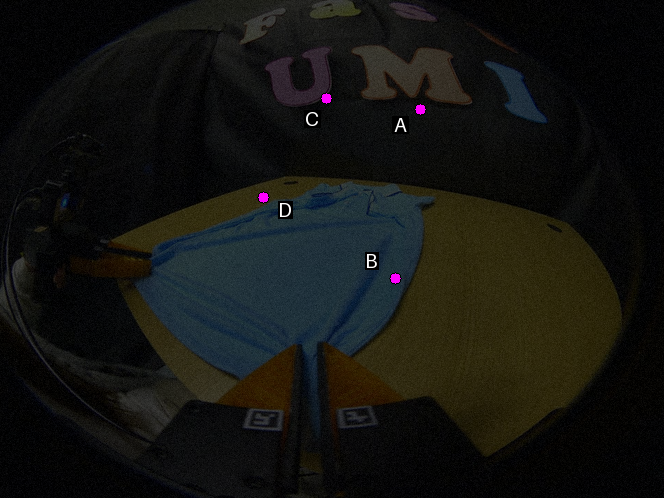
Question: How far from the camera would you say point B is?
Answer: 9.5 inches

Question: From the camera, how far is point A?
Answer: 20.9 inches

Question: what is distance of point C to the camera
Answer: 24.3 inches

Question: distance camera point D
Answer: 22.3 inches

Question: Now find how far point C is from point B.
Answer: 29.5 inches

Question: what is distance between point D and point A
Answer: 23.3 inches

